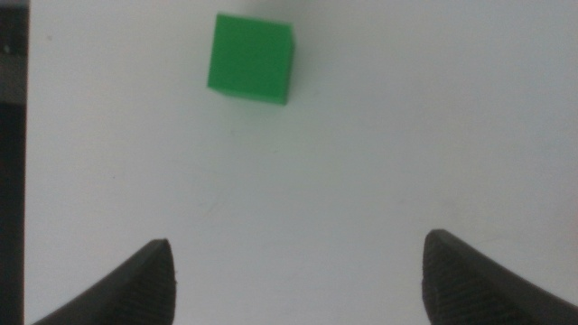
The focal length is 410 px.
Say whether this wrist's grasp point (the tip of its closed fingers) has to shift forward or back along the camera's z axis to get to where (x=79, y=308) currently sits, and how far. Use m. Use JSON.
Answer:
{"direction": "back", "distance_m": 0.038}

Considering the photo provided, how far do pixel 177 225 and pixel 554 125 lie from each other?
0.961ft

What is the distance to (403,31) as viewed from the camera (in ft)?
1.004

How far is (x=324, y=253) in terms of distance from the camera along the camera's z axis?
1.037 feet

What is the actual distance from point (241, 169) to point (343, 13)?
0.142 metres

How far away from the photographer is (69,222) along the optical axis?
0.333 metres

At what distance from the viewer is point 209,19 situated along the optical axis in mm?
319

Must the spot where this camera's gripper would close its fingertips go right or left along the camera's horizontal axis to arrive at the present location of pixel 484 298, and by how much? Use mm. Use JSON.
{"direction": "right", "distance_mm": 36}

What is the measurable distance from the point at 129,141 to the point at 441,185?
244mm

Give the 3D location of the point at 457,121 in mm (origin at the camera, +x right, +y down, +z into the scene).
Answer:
(121, -32, 304)

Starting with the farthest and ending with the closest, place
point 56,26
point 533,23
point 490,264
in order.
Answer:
1. point 56,26
2. point 533,23
3. point 490,264

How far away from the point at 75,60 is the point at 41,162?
8.7 centimetres

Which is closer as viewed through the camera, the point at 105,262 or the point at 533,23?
the point at 533,23

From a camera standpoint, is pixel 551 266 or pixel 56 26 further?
pixel 56 26

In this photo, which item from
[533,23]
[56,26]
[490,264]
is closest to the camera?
[490,264]

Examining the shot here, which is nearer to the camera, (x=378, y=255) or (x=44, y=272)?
(x=378, y=255)

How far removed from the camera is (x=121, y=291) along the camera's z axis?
0.087 m

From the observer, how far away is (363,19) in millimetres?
309

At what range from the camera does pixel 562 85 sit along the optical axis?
29.6 cm

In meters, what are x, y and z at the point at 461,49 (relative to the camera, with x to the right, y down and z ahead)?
(0.124, -0.085, 0.302)

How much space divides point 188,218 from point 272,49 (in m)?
0.150

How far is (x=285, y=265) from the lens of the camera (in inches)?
12.56

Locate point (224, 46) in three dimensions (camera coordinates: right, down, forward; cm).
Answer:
(-4.5, -7.7, 26.5)

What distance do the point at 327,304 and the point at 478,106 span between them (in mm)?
187

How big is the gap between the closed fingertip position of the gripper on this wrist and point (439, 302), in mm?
37

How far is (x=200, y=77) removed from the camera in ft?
1.053

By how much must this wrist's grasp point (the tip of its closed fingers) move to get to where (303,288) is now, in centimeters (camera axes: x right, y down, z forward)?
(0.4, 6.8, 19.9)
